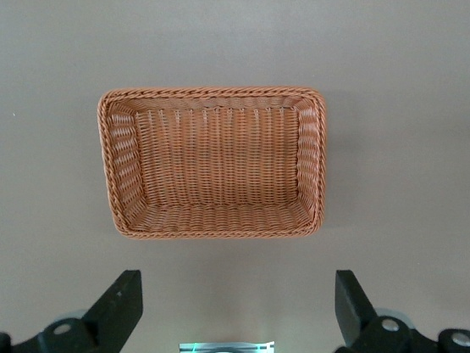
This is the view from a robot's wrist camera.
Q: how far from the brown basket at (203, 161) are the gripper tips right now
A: 16.2 inches.
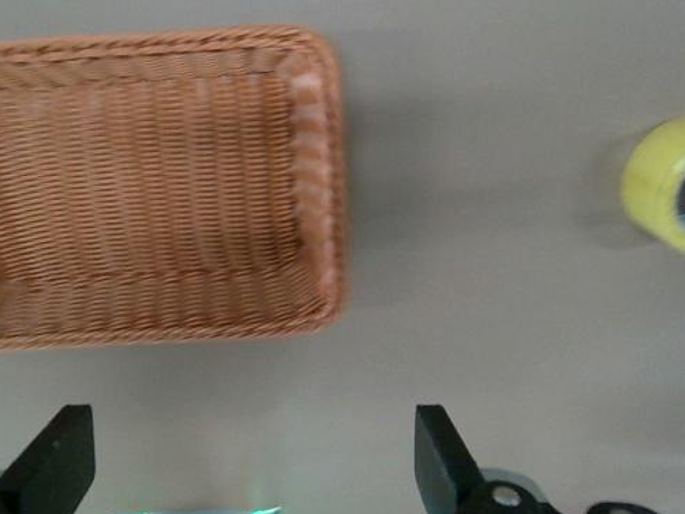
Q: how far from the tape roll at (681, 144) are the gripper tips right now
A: 17.1 inches.
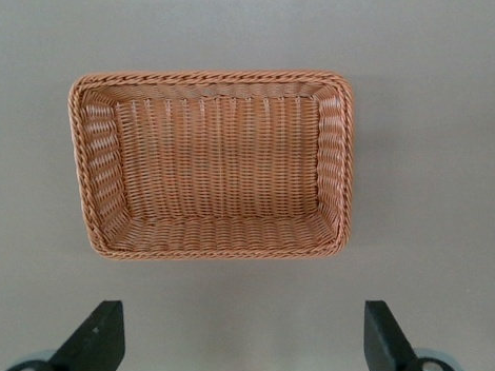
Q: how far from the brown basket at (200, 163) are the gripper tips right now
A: 16.1 inches.
